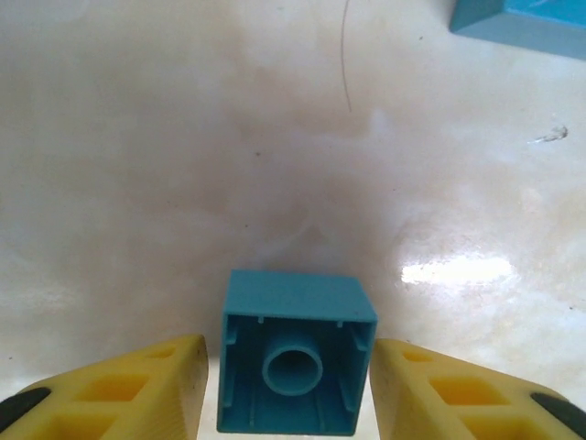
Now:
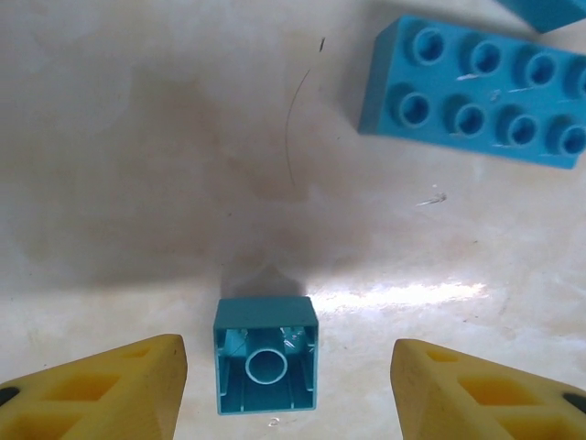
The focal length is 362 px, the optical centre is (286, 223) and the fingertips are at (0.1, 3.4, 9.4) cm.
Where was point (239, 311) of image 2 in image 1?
[259, 291]
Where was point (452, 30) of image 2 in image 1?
out of view
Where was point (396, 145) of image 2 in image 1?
[505, 51]
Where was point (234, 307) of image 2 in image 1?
[253, 285]
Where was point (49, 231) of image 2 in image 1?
[1, 175]
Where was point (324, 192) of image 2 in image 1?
[393, 122]
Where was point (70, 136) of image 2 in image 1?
[21, 28]
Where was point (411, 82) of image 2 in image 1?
out of view
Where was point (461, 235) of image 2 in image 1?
[583, 188]
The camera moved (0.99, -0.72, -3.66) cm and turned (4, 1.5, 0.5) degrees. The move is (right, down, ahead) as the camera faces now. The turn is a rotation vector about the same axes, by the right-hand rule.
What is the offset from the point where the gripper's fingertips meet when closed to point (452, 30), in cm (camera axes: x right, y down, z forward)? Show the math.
Same point in image 1: out of view, so can't triangulate
Depth by eye ≈ 9.5 cm
Right of the camera = (x − centre x) × depth ÷ focal length = (452 − 286) × 9.5 ÷ 362 = 4.4 cm
Down from the camera = (y − centre y) × depth ÷ focal length = (30 − 223) × 9.5 ÷ 362 = -5.1 cm
From the fingertips = (right, down, depth) − fingertips = (4.4, -5.1, 9.5) − (0.1, 3.4, 9.4) = (4.3, -8.5, 0.1) cm
Would closing now pinch that exact spot? no
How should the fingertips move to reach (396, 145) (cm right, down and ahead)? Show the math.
Same point in image 1: (505, 51)
Lens distortion: small
With the camera's turn undone = (505, 51) rotated by (-4, -1.5, -0.5) degrees = (485, 82)
Parallax in x = 485 − 396 = 89 px
Pixels from centre = 485 − 286 = 199 px
Depth = (focal length × move right − pixels from centre × move ahead) ÷ parallax = (362 × 0.99 − 199 × (-3.66)) ÷ 89 = (358.38 − (-728.34)) ÷ 89 = 1086.72 ÷ 89 = 12.2 cm
Right of the camera = (x − centre x) × depth ÷ focal length = (396 − 286) × 12.2 ÷ 362 = 3.7 cm
Down from the camera = (y − centre y) × depth ÷ focal length = (145 − 223) × 12.2 ÷ 362 = -2.6 cm
From the fingertips = (right, down, depth) − fingertips = (3.7, -2.6, 12.2) − (0.1, 3.4, 9.4) = (3.6, -6.0, 2.8) cm
Would closing now pinch that exact spot? no
